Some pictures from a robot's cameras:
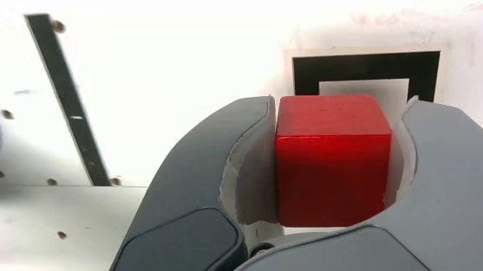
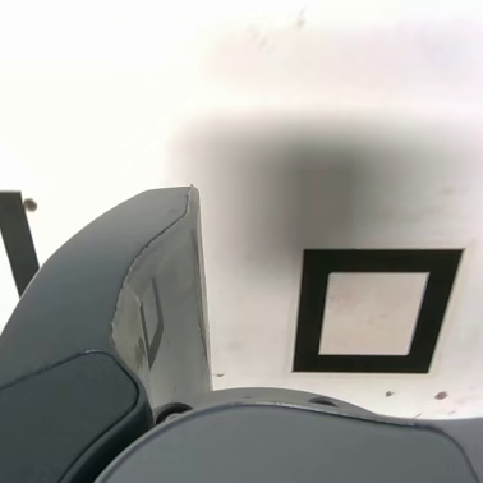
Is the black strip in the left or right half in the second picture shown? right
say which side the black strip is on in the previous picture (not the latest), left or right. left
